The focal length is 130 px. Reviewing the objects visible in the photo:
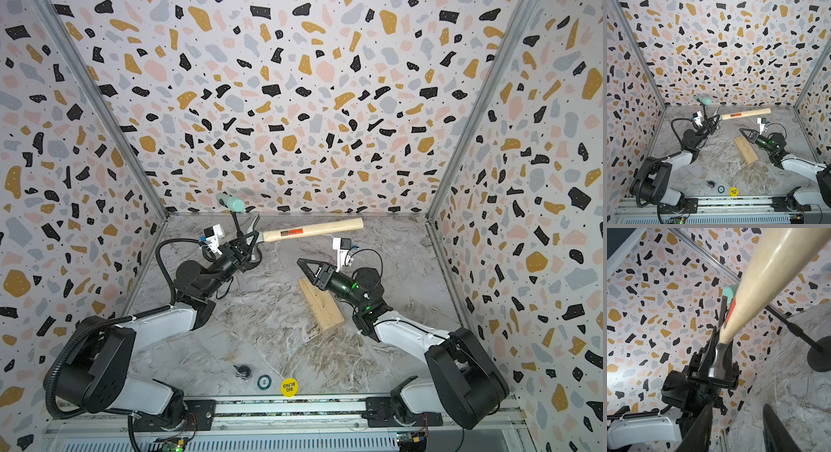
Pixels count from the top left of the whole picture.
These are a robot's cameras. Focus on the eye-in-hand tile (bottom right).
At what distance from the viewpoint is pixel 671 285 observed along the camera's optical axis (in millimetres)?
759

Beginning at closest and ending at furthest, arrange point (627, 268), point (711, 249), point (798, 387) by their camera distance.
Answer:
point (798, 387)
point (711, 249)
point (627, 268)

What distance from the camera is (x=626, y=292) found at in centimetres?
74.9

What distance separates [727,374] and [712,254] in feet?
2.406

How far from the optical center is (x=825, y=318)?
42.1 cm

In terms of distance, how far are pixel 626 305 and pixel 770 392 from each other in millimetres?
829

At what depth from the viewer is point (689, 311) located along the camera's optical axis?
0.757 metres

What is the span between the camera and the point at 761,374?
0.648 meters

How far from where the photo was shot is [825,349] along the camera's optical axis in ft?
1.090

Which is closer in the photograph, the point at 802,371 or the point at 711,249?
the point at 802,371

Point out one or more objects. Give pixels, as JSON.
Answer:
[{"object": "handle", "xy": [764, 276]}]

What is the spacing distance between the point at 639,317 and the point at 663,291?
181mm

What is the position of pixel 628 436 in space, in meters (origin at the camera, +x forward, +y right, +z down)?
(0.333, -0.208, 0.212)

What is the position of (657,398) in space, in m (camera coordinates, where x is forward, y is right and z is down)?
(0.712, -0.311, 0.285)

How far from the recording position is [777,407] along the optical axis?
0.421m

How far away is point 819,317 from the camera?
45.5cm

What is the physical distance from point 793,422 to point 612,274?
1026 mm

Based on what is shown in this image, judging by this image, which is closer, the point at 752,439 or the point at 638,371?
the point at 752,439
